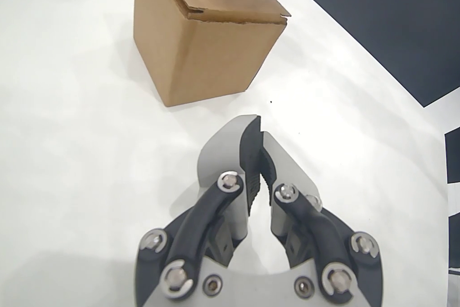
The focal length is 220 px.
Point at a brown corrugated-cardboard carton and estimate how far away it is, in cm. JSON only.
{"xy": [204, 36], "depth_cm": 12.5}
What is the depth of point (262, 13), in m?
0.14
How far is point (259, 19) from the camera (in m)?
0.14
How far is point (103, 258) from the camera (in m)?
0.11
